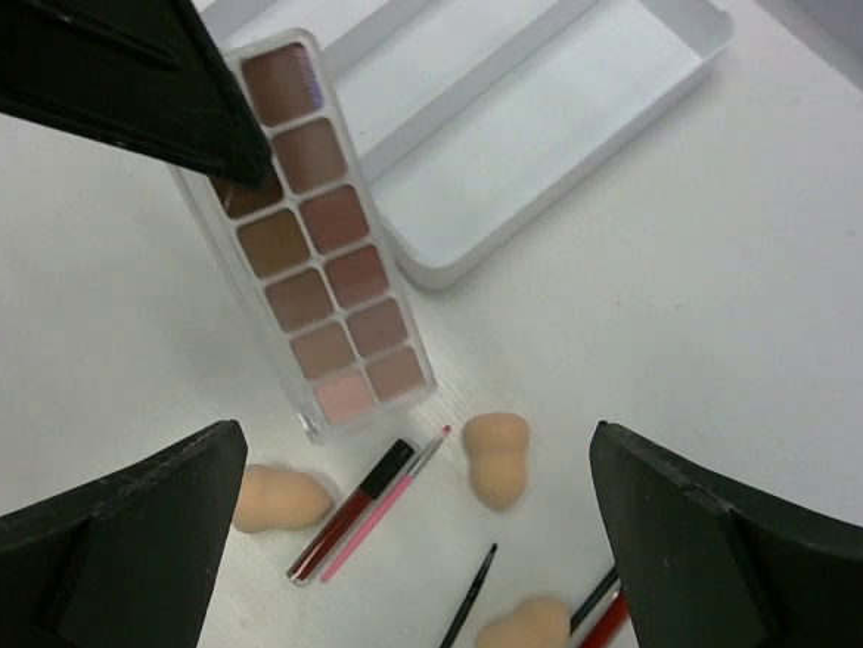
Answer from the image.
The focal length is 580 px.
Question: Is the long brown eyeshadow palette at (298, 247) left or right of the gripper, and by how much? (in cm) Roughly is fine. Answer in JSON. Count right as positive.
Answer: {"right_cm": -4}

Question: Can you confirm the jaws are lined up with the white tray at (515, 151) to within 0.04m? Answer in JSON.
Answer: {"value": false}

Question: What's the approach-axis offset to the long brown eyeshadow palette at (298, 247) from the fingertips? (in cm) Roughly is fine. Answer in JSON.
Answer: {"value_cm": 6}

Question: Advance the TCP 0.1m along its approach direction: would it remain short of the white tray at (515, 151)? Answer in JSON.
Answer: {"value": true}

